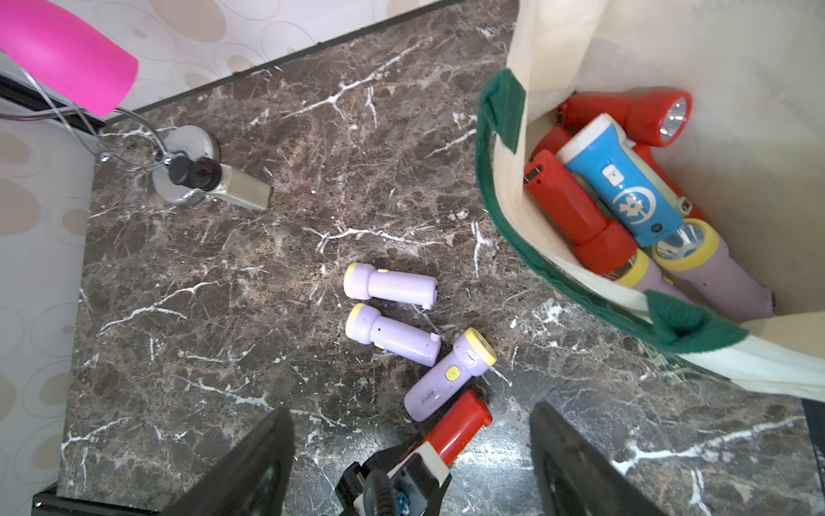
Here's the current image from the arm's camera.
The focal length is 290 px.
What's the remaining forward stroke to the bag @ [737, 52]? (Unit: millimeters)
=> The bag @ [737, 52] is 206 mm ahead.
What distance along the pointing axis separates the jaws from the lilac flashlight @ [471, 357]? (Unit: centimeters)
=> Approximately 17.9 cm.
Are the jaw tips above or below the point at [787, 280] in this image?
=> In the image, the jaw tips are below the point at [787, 280].
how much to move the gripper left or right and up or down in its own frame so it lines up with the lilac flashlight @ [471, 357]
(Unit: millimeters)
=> To center the lilac flashlight @ [471, 357] on the tool axis, the gripper moves 65 mm to the right and 150 mm down.
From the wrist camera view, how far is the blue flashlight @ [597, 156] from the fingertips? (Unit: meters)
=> The fingertips are 0.267 m from the blue flashlight @ [597, 156].
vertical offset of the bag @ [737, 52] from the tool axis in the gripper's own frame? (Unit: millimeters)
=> In the gripper's own frame, the vertical correction needed to align with the bag @ [737, 52] is 120 mm up.
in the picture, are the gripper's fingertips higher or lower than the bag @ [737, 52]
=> The gripper's fingertips are lower in the picture.
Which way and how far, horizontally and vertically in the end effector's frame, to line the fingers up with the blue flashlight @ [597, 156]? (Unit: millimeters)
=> The in-plane displacement from the gripper axis to the blue flashlight @ [597, 156] amounts to 164 mm to the right and 47 mm up.
